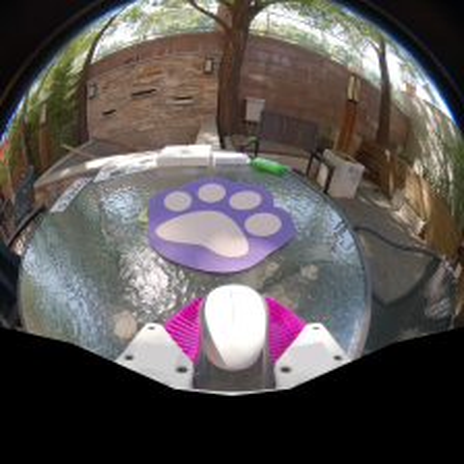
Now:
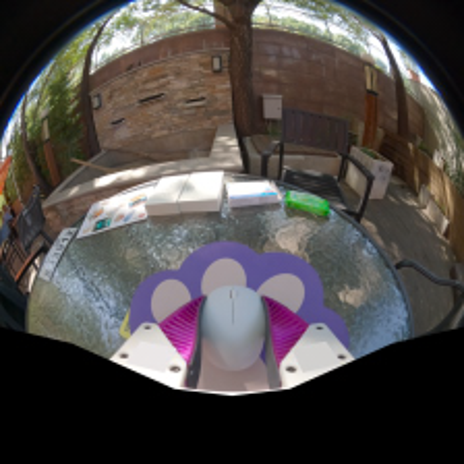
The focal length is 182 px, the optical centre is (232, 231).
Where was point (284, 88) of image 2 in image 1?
[269, 93]
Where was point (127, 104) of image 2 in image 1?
[120, 96]
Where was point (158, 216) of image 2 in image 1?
[164, 167]
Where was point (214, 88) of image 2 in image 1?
[202, 88]
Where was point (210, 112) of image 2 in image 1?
[195, 111]
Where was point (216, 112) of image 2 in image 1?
[201, 111]
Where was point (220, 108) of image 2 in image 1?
[205, 108]
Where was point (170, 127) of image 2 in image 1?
[157, 122]
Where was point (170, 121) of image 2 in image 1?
[158, 116]
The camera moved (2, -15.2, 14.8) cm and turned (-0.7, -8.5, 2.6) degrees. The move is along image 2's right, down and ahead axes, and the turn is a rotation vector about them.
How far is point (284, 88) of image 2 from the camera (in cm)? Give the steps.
Match in image 1: (269, 93)
Lens distortion: too large to triangulate
Depth ≈ 225.0 cm
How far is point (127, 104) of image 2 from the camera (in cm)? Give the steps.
Match in image 1: (120, 96)
Lens distortion: too large to triangulate
Depth ≈ 209.1 cm
